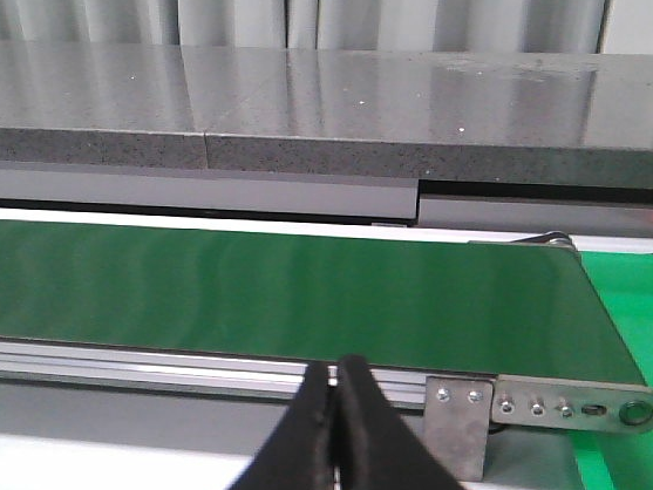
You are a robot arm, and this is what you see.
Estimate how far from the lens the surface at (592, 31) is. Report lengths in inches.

Maybe 43.5in.

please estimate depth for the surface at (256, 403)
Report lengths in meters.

Depth: 0.381m.

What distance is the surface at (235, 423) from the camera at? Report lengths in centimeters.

It's 36.5cm away.

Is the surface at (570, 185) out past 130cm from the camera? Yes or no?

no

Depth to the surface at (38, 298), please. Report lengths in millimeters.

Maybe 362mm.

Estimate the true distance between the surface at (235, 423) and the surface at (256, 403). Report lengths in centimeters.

Approximately 2.1cm.

